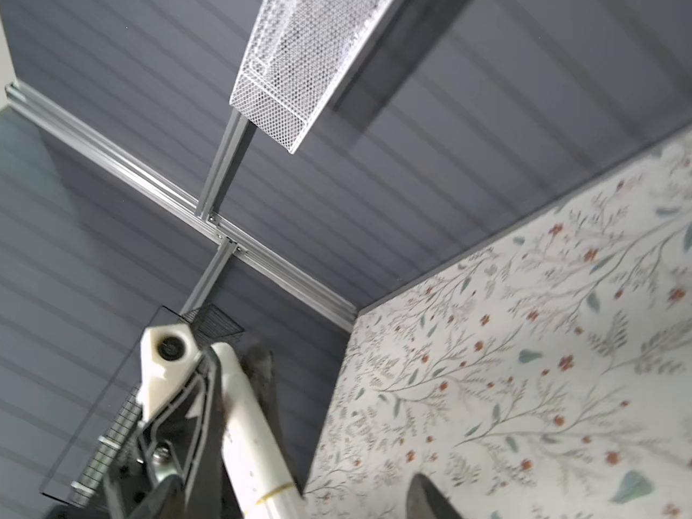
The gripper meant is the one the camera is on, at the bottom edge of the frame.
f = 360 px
(1) Fingertips to the small white cylindrical stick near <253, 446>: how far? Answer in centimetres. Roughly is fine. Spell it out.
Solution: Seven centimetres
